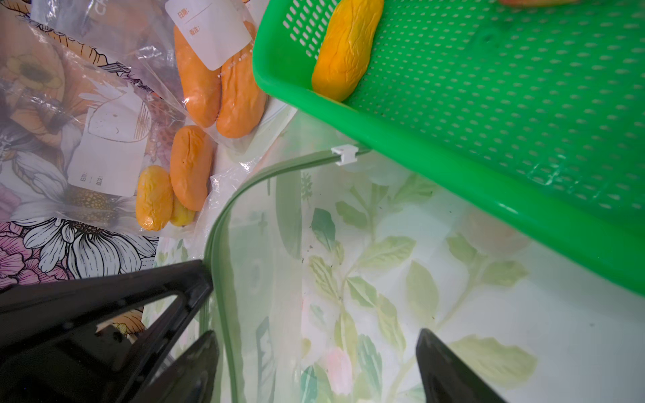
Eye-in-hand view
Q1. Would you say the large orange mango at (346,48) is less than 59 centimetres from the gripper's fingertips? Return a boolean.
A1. true

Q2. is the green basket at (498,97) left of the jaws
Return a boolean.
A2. false

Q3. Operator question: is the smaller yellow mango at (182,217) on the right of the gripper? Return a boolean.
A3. false

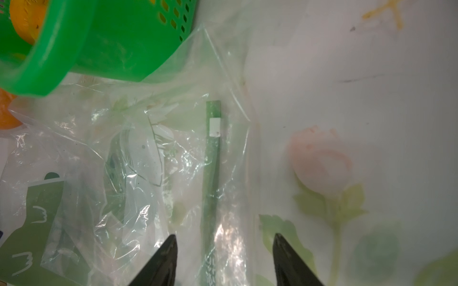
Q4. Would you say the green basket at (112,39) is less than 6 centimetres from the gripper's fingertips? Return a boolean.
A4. false

